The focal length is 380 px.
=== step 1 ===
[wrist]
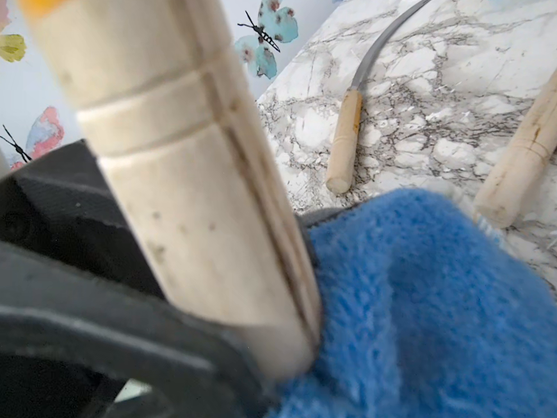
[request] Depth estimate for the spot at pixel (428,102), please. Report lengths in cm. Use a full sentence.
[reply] Seen from the camera, the spot at pixel (428,102) lies at a depth of 35.1 cm.
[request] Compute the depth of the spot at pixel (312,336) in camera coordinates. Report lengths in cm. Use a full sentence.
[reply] Relative to the camera, the spot at pixel (312,336) sits at a depth of 6.4 cm.
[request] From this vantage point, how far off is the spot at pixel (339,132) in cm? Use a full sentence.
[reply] The spot at pixel (339,132) has a depth from the camera of 37.3 cm.
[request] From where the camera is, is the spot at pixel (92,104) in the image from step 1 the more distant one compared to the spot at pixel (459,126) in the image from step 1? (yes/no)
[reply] no
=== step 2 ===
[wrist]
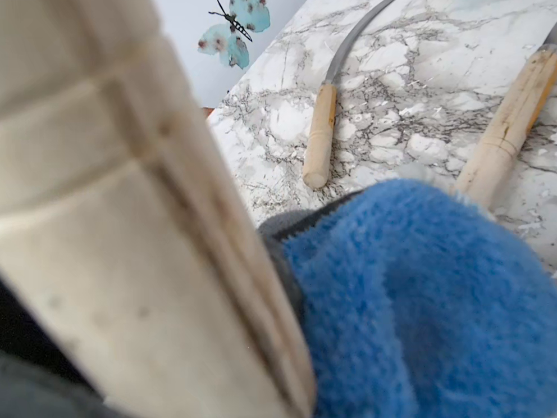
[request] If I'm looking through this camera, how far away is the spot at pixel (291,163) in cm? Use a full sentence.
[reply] As far as I can tell, the spot at pixel (291,163) is 40.1 cm from the camera.
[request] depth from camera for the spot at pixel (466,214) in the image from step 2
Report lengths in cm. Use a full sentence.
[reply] The spot at pixel (466,214) in the image from step 2 lies at roughly 8.2 cm from the camera.
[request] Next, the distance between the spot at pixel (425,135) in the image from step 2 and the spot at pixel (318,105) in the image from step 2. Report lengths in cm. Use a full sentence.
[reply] The actual distance between the spot at pixel (425,135) in the image from step 2 and the spot at pixel (318,105) in the image from step 2 is close to 11.8 cm.
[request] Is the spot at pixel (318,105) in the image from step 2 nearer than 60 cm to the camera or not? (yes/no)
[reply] yes
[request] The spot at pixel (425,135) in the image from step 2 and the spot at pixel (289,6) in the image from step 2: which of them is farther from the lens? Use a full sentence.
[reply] Of the spot at pixel (425,135) in the image from step 2 and the spot at pixel (289,6) in the image from step 2, the one with the larger depth is the spot at pixel (289,6) in the image from step 2.
